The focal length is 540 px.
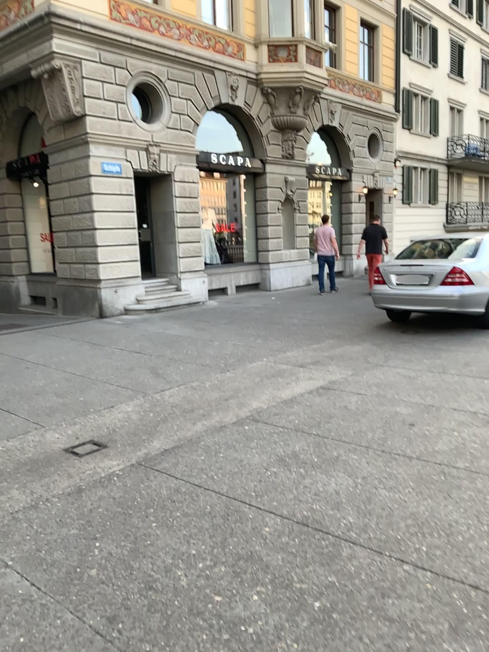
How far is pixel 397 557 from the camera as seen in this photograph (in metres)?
2.46

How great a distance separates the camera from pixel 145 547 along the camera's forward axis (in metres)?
2.67

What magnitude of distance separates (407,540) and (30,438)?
303 centimetres

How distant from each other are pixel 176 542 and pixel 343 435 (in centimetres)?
172

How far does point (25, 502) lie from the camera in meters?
3.23

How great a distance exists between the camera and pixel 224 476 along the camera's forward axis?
3.44 m

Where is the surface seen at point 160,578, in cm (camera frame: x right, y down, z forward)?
(-38, 113, 241)

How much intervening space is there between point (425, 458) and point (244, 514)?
4.35 ft

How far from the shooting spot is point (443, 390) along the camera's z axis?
196 inches

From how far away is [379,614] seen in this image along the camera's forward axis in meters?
2.12

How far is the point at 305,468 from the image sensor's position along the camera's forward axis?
11.4ft

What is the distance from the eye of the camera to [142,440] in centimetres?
416

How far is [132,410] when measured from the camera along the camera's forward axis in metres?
4.94

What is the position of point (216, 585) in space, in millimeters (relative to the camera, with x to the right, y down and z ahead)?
(-125, 1124, 2334)

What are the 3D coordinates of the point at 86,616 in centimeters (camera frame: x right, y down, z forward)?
(-64, 118, 220)

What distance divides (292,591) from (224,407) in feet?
8.64
